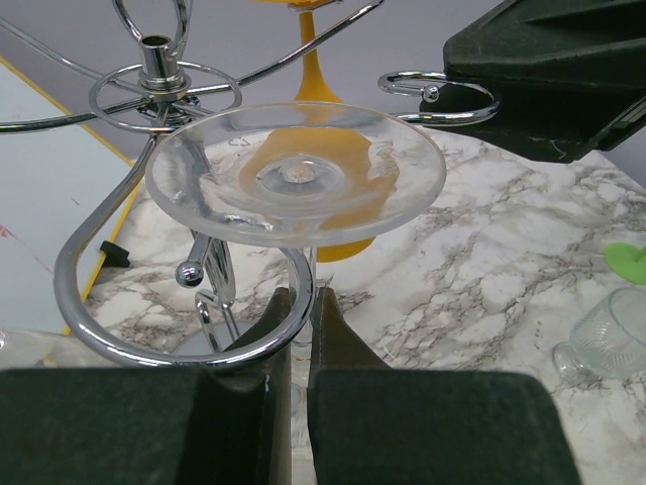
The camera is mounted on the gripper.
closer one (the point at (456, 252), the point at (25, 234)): the point at (25, 234)
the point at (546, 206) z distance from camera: 24.6 in
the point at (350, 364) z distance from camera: 3.1 in
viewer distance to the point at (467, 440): 1.2 in
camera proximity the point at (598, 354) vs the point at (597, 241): the point at (598, 354)
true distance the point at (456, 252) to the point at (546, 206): 7.9 in
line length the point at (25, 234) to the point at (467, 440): 18.9 in
